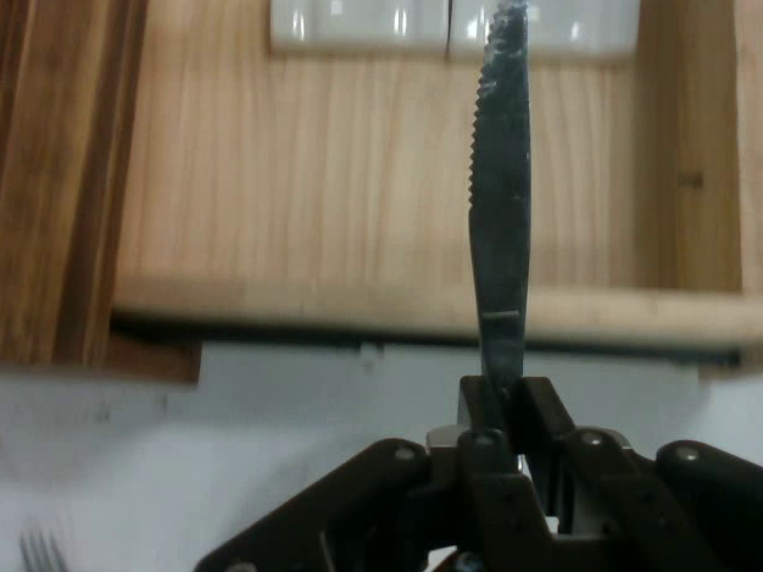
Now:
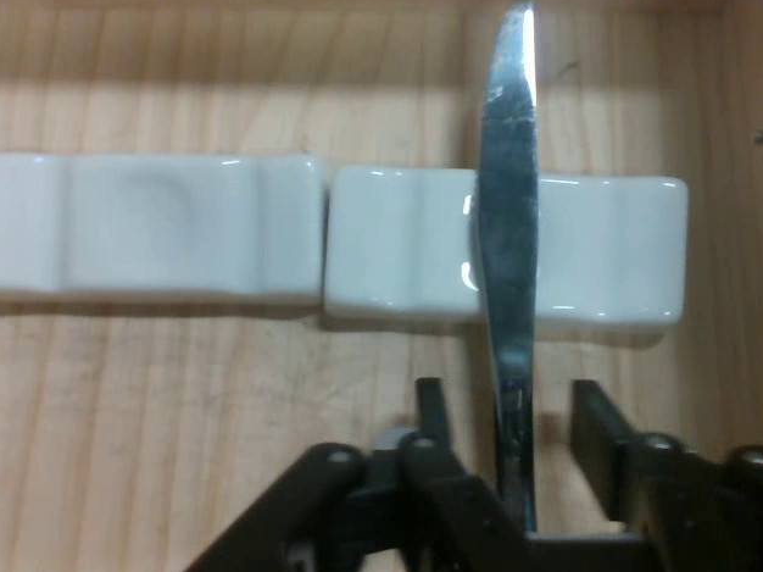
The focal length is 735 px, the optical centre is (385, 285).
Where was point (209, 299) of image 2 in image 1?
[388, 50]
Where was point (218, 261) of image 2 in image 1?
[394, 29]
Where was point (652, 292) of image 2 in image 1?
[621, 39]
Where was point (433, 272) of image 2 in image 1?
hidden
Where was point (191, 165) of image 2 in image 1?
out of view
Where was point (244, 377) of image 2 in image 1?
[405, 95]
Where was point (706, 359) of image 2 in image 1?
[650, 80]
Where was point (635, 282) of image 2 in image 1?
[613, 34]
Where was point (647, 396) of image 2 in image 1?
[618, 100]
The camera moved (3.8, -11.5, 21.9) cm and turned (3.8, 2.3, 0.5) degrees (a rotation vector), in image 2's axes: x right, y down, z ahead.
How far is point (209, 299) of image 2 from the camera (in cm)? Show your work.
Match in image 1: (388, 50)
Lens distortion: small
With the camera's turn undone = (388, 50) rotated by (-3.8, -2.3, -0.5) degrees = (357, 103)
Shift in y = 103 − 299 = -196 px
Pixels from centre = 103 − 285 = -182 px
Depth = (focal length × move down − pixels from centre × move ahead) ÷ shift = (735 × (-11.5) − (-182) × 21.9) ÷ (-196) = (-8452.5 − (-3985.8)) ÷ (-196) = -4466.7 ÷ (-196) = 22.8 cm
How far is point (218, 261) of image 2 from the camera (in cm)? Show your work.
Match in image 1: (394, 29)
Lens distortion: small
With the camera's turn undone = (394, 29) rotated by (-3.8, -2.3, -0.5) degrees = (363, 82)
Shift in y = 82 − 261 = -179 px
Pixels from centre = 82 − 285 = -203 px
Depth = (focal length × move down − pixels from centre × move ahead) ÷ shift = (735 × (-11.5) − (-203) × 21.9) ÷ (-179) = (-8452.5 − (-4445.7)) ÷ (-179) = -4006.8 ÷ (-179) = 22.4 cm
